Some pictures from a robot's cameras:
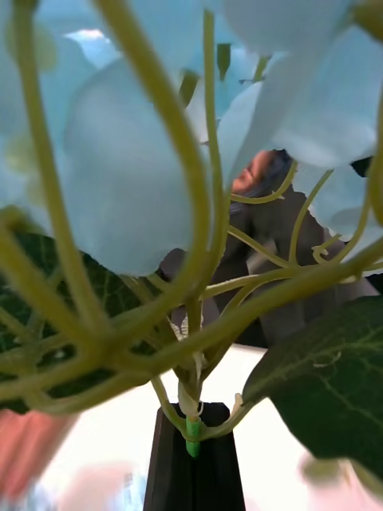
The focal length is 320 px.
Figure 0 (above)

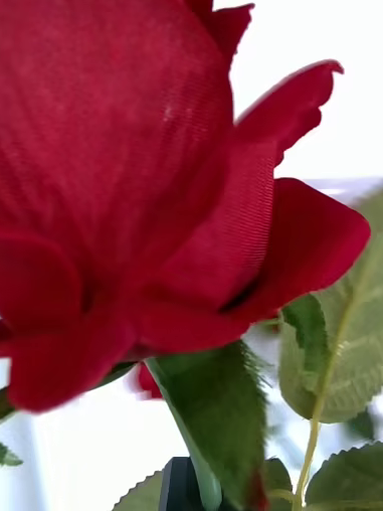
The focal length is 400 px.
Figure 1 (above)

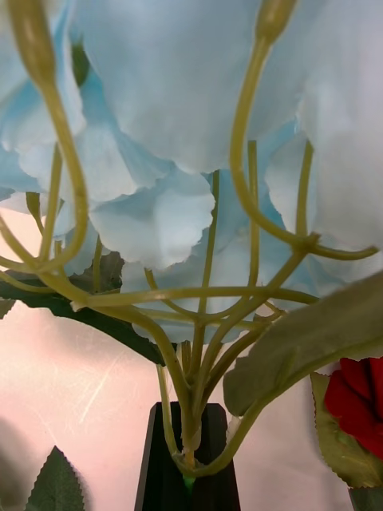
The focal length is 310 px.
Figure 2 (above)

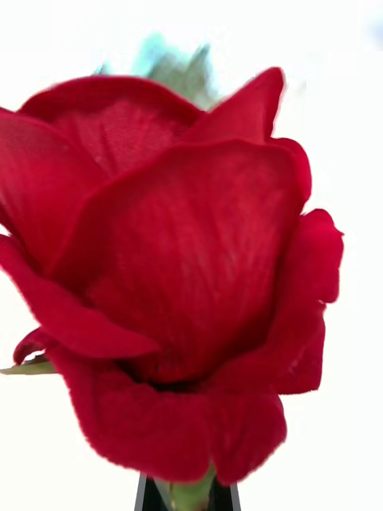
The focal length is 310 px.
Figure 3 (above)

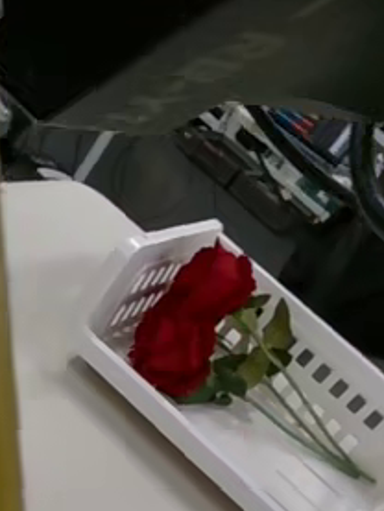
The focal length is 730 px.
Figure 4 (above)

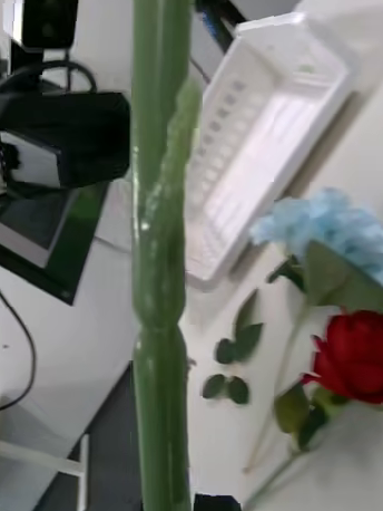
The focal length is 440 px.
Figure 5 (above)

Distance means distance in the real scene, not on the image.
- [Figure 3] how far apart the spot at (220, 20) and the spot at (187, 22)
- Roughly 3 centimetres in a straight line.
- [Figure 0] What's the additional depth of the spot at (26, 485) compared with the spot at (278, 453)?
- I'd say 20 centimetres.
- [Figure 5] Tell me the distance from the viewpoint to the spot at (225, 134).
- It's about 81 centimetres away.
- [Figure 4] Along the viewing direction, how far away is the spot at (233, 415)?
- About 74 centimetres from the camera.
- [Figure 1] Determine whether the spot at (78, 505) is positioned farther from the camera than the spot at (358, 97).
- no
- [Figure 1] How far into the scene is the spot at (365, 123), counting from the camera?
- Looks like 36 centimetres.
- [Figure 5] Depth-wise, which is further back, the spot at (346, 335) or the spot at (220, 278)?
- The spot at (220, 278) sits farther back.
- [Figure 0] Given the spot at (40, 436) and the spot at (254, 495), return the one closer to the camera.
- The spot at (254, 495) is nearer.
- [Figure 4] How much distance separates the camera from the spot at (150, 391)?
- The spot at (150, 391) sits about 61 centimetres away.
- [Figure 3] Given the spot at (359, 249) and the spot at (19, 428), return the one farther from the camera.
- The spot at (359, 249).
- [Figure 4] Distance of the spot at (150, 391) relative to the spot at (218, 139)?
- They're about 434 centimetres apart.
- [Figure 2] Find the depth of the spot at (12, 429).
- 17 centimetres or so.
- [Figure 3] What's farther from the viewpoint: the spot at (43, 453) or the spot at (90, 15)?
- The spot at (90, 15) is the farther one.
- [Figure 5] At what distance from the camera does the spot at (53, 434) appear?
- Estimated at 307 centimetres.
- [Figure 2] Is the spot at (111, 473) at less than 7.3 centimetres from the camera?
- no
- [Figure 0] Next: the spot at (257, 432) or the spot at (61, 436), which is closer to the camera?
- That would be the spot at (257, 432).
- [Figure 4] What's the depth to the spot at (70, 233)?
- It's about 88 centimetres away.
